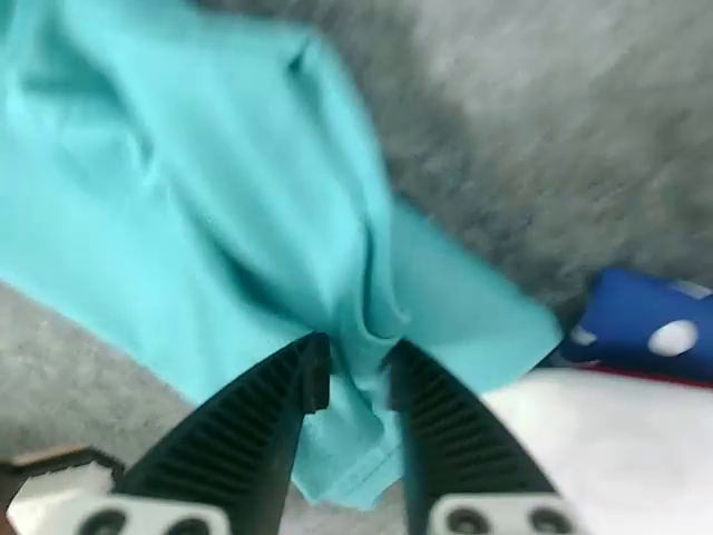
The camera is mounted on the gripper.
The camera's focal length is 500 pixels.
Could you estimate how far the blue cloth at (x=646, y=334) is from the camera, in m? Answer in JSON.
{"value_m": 0.143}
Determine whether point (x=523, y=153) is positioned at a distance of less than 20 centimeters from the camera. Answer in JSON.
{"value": true}
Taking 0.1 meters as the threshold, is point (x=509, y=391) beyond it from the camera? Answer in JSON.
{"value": true}
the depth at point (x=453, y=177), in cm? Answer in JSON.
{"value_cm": 14.6}
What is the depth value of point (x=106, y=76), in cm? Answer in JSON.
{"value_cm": 13.3}
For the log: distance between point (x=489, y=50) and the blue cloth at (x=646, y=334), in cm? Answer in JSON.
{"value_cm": 8.9}
